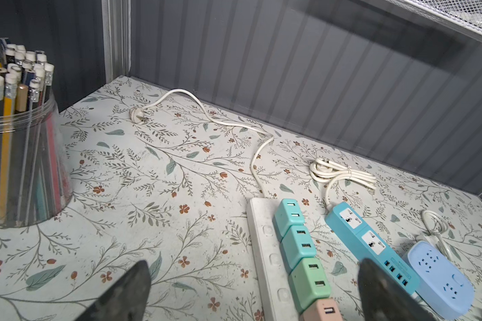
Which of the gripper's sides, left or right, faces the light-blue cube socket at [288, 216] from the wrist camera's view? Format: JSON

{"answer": "right"}

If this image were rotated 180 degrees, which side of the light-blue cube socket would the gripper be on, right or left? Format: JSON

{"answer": "right"}

